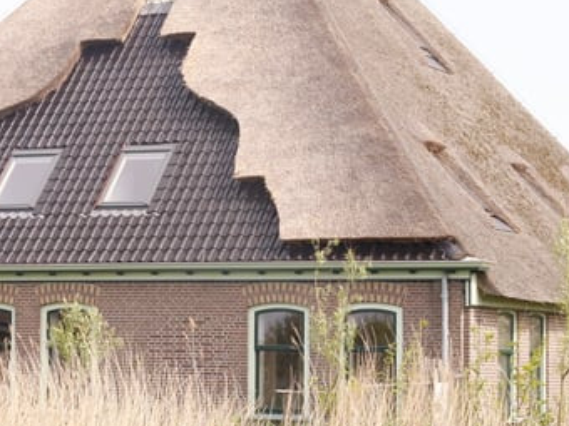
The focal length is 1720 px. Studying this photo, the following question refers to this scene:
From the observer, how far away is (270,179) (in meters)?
21.2

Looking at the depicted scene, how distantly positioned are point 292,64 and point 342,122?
1558 mm

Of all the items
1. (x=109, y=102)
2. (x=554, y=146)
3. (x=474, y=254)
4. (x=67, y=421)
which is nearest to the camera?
(x=67, y=421)

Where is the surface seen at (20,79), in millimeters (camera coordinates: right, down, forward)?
(-3769, -1914, 24349)

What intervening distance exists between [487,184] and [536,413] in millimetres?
10461

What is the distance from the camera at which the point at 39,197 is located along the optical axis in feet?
75.2

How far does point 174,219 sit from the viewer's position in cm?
2175

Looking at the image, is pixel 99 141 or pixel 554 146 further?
pixel 554 146

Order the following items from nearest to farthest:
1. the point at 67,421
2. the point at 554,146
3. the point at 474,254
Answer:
1. the point at 67,421
2. the point at 474,254
3. the point at 554,146

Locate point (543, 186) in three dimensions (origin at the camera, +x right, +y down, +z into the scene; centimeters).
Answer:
(396, -41, 2658)

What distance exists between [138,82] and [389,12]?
223 inches

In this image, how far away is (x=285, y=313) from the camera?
21029mm

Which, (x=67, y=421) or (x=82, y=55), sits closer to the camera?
(x=67, y=421)

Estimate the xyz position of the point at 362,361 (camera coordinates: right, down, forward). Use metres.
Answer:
(0.91, 1.76, 20.37)

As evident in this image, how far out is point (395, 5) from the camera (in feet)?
93.8

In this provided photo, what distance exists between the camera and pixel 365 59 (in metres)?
23.7

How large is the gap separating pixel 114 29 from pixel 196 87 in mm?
2442

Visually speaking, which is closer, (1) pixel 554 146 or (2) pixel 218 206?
(2) pixel 218 206

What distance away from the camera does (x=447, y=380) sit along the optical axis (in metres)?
14.2

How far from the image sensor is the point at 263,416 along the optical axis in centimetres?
2066

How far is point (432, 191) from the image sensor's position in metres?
20.8

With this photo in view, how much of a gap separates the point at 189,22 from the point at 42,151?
2.77m

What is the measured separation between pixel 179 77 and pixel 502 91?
8439 millimetres
